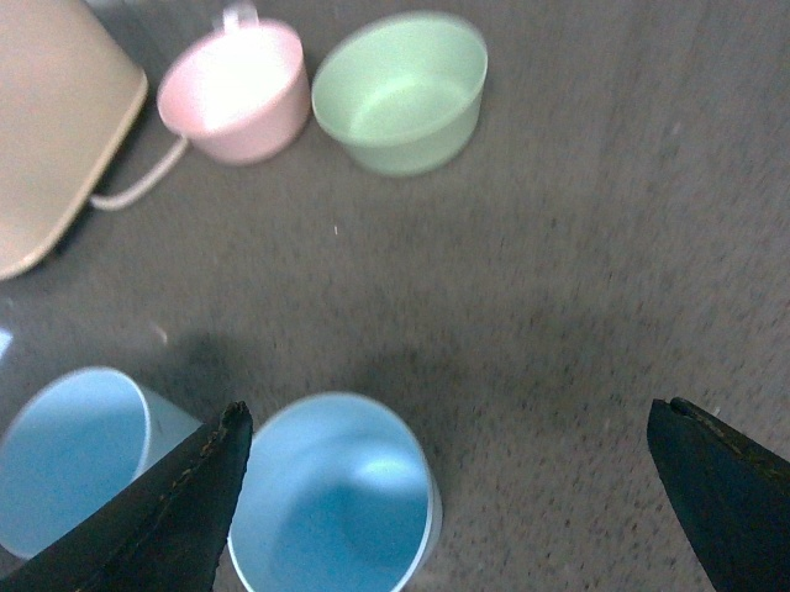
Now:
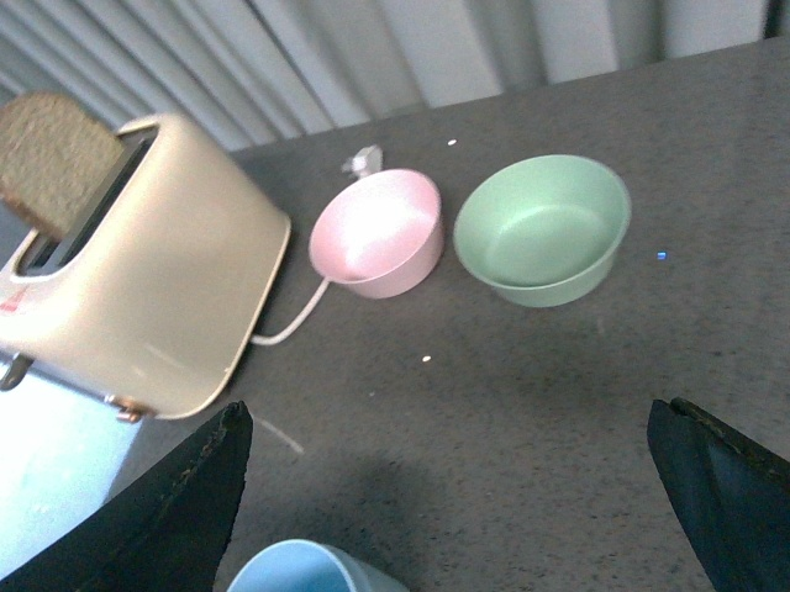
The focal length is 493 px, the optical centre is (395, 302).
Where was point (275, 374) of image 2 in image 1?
[115, 239]
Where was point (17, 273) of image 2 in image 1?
out of view
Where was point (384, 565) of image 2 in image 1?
[205, 423]
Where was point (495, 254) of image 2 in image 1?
[360, 124]
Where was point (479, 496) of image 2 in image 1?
[309, 355]
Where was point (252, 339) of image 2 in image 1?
[90, 201]
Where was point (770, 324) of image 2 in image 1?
[603, 200]
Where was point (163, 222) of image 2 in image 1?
out of view
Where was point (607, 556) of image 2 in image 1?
[423, 407]
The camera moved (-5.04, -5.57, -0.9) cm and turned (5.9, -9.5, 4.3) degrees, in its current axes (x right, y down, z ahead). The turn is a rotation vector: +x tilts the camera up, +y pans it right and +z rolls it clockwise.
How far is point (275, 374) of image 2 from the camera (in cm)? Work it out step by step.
In image 1: (115, 239)
Lens distortion: small
Without the rotation = (115, 239) rotated by (-5.9, 9.5, -4.3) degrees = (214, 309)
Shift in y = 309 - 374 = -65 px
Pixels from centre = 309 - 302 = 7 px
Depth = (focal length * move down - pixels from centre * move ahead) / shift = (493 * (-5.57) - 7 * (-0.9)) / (-65) = (-2746.01 - (-6.3)) / (-65) = -2739.71 / (-65) = 42.1 cm
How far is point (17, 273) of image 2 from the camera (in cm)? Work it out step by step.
In image 1: out of view, so can't triangulate
Depth ≈ 36.7 cm
